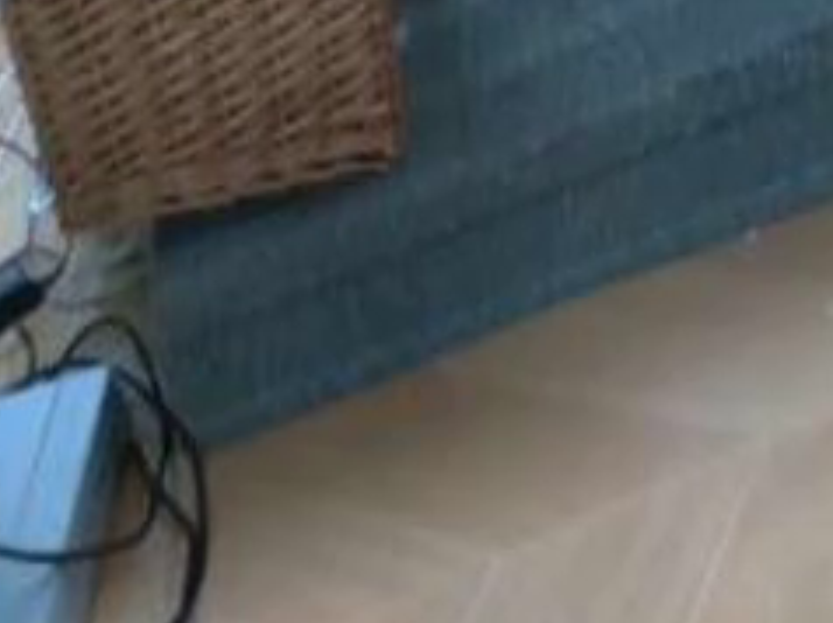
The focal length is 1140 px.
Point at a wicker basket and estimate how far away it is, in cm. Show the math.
Location: (204, 47)
Opposite edges: (26, 95), (392, 13)
Apparent size = sqrt((392 - 26)**2 + (95 - 13)**2) = 375 px
Real size ~ 28.4 cm
Distance = focal length * real size / apparent size = 1140 * 28.4 / 375 = 86.3 cm
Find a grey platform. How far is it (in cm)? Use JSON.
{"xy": [694, 54], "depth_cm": 90.9}
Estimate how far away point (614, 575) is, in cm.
75.2
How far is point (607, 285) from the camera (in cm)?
94.1
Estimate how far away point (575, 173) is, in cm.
89.6
